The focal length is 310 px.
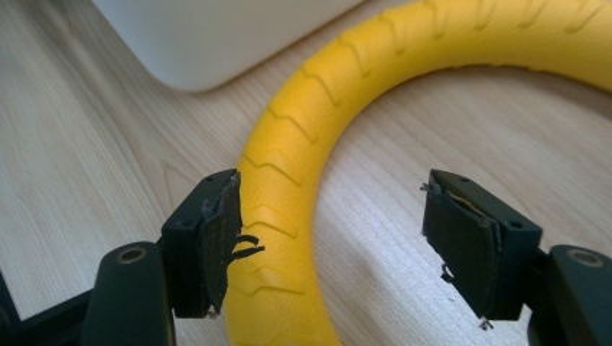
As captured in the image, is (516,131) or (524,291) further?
(516,131)

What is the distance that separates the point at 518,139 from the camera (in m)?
0.175

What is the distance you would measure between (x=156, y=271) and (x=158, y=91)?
0.171 m

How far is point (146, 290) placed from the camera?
5.6 cm

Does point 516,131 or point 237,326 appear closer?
point 237,326

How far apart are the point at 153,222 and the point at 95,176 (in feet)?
0.160

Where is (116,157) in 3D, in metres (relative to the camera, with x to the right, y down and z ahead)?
(-0.112, -0.009, 0.185)

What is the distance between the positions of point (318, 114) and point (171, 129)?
98 millimetres

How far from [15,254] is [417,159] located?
22.4 cm

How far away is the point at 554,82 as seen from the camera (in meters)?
0.185

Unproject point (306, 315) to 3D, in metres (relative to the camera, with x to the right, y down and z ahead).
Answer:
(0.001, 0.054, 0.119)

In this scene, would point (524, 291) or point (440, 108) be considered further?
point (440, 108)

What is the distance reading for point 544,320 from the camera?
0.064 m

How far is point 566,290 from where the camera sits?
0.183ft

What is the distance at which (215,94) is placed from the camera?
0.197 meters

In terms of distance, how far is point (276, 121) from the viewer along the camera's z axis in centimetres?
14.3

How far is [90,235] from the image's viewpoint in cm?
16.8

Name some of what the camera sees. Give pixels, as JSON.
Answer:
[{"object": "yellow ring", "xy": [289, 180]}]
